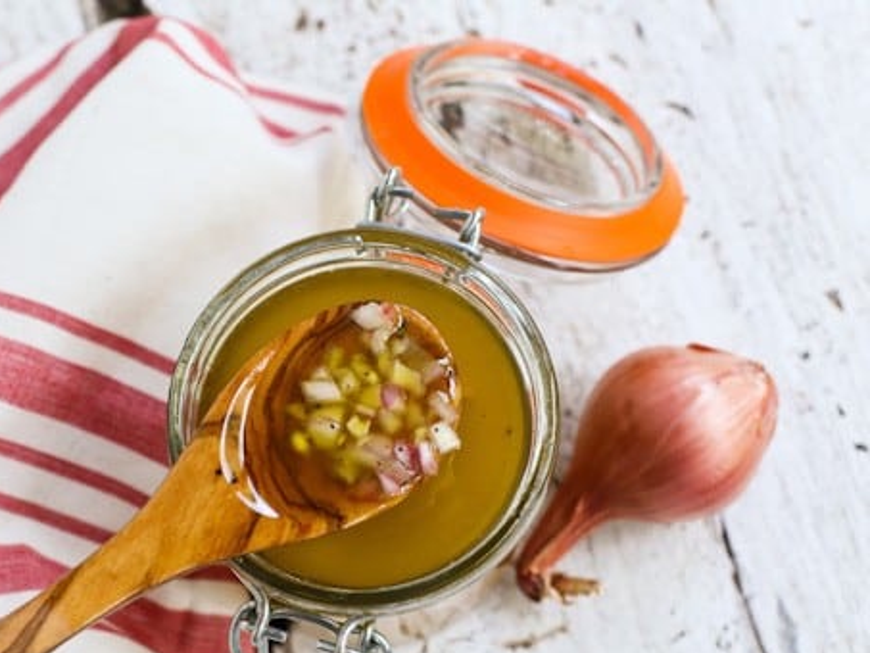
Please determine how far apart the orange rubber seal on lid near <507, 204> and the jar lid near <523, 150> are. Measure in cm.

Roughly 5.8 cm in a straight line.

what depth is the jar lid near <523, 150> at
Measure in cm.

About 57.5 cm from the camera.

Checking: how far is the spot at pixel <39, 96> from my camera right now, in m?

The camera is 0.552 m from the spot at pixel <39, 96>.

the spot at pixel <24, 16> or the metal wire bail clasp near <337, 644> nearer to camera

That would be the metal wire bail clasp near <337, 644>.

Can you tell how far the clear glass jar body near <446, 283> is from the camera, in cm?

About 49.2 cm from the camera.

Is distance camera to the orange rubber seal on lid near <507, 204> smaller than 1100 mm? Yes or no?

yes

